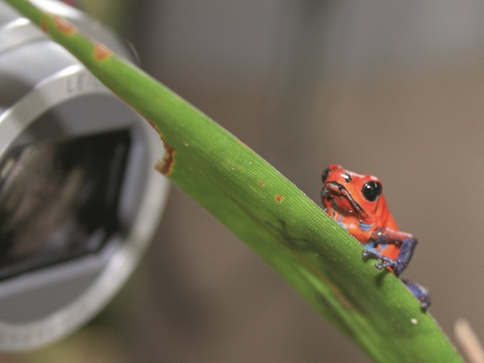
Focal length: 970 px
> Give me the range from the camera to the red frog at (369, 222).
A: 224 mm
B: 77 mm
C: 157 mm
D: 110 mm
D
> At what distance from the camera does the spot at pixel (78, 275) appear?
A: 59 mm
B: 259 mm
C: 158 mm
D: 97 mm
C
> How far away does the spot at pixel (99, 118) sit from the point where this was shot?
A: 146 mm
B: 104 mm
A
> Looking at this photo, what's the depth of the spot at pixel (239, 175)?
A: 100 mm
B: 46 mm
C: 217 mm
A
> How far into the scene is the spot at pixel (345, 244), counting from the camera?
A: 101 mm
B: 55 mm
A
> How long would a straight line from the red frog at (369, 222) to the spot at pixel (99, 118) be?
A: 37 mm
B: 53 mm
B
